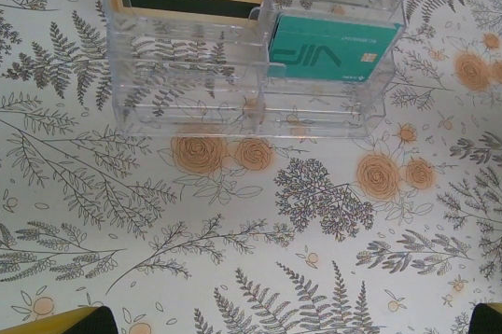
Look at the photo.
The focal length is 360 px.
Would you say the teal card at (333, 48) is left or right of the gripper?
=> right
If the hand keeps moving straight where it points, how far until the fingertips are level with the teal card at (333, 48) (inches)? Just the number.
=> 8.1
